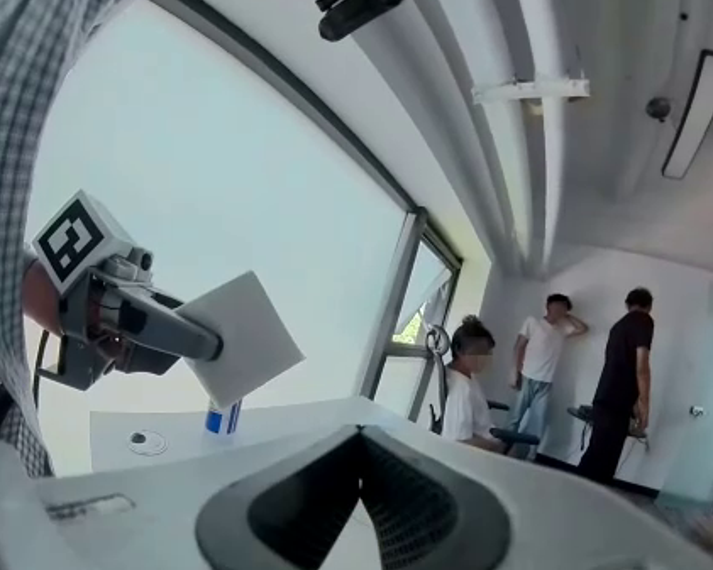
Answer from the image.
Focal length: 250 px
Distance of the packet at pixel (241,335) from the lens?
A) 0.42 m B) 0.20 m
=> B) 0.20 m
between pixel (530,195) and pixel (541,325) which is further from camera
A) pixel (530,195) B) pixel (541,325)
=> B) pixel (541,325)
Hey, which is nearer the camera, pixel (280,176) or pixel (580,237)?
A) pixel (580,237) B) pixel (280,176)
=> B) pixel (280,176)
